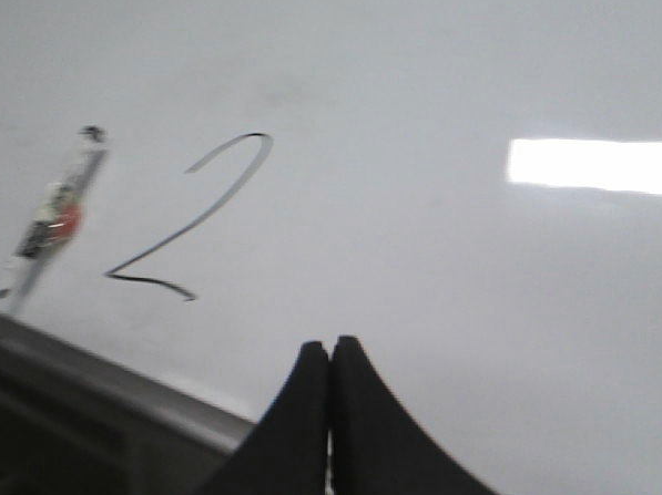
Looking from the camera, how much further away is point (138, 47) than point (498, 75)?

Close to 14.0 cm.

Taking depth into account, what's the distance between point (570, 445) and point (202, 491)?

Straight line: 22.9 cm.

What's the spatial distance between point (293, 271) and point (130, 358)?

About 12.0 cm.

